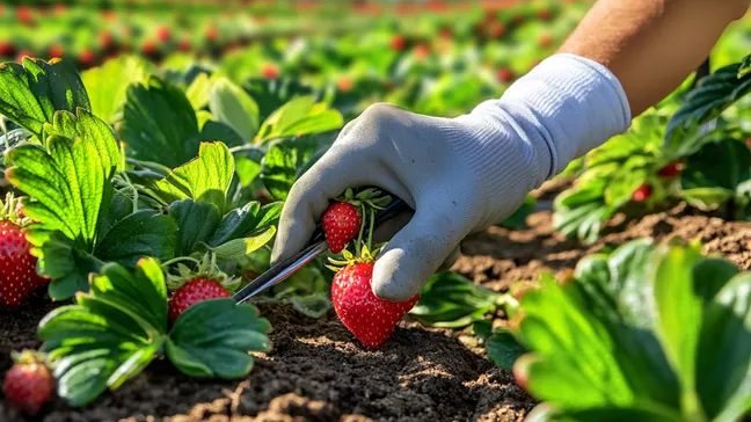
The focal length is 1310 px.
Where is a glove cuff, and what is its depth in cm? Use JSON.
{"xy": [549, 121], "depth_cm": 68.8}
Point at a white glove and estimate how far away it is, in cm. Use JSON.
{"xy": [459, 166], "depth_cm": 64.9}
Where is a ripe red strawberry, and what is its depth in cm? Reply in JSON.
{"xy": [365, 305], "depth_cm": 61.4}
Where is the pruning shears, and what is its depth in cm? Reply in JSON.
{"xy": [312, 254], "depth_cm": 62.6}
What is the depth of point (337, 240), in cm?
62.7
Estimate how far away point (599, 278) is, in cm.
48.8
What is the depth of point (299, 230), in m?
0.627
